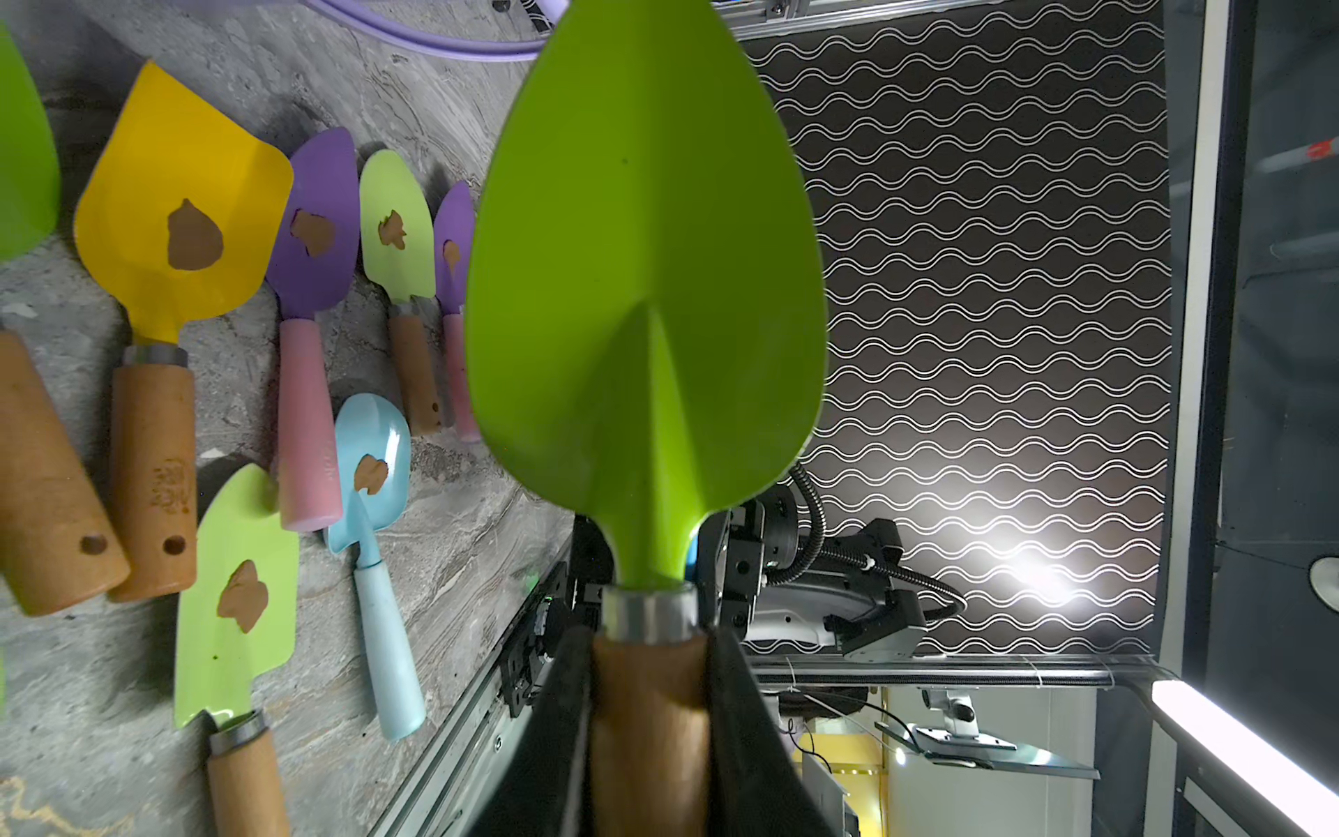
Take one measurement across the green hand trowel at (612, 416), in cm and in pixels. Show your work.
True size: about 6.7 cm
Edges: (476, 416), (816, 416)
Apparent size = 816 - 476 = 340 px
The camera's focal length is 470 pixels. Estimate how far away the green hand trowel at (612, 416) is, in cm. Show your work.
Distance = focal length * true size / apparent size = 470 * 6.7 / 340 = 9.3 cm
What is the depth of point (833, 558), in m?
0.409
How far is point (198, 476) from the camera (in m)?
0.207
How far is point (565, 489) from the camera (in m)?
0.094
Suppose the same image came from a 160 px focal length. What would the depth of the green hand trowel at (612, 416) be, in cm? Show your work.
Distance = focal length * true size / apparent size = 160 * 6.7 / 340 = 3.2 cm
